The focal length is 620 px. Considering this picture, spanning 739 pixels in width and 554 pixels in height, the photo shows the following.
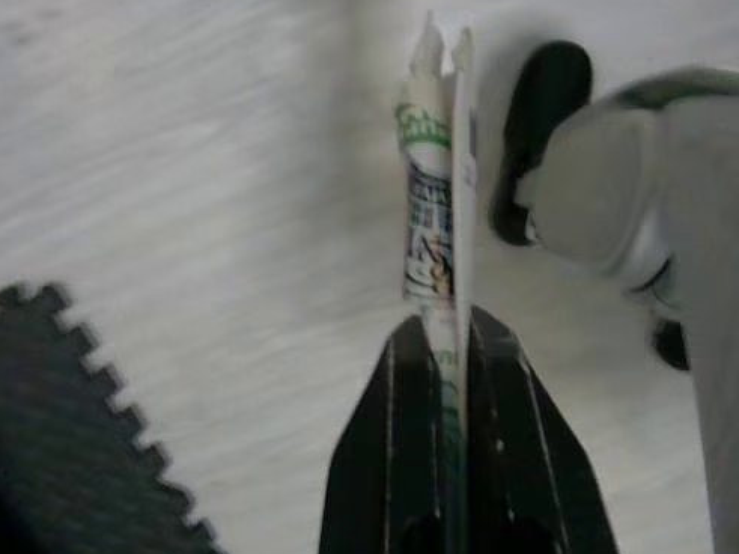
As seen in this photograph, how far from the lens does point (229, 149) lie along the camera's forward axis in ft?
1.842

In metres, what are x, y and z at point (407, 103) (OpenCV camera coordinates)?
(0.007, -0.033, 0.116)

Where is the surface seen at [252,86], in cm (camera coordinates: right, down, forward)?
(-10.4, -17.0, 54.6)

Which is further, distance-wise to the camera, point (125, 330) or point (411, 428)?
point (125, 330)

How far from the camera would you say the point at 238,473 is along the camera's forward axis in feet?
2.189

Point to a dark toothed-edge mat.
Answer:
(27, 399)

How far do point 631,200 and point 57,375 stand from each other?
585 mm

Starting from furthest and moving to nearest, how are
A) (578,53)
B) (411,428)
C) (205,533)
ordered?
(205,533) > (578,53) > (411,428)

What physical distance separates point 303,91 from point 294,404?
0.306 meters

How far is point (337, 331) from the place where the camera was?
59.8 cm

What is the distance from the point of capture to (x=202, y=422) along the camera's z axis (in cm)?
65.1

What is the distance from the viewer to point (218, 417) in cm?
64.7

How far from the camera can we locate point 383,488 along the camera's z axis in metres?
0.071

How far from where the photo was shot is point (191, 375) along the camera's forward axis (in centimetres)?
63.3

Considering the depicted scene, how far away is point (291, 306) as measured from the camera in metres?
0.595

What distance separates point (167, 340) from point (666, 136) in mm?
520

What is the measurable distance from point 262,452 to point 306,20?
42.9 centimetres

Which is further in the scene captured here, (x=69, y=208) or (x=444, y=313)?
(x=69, y=208)
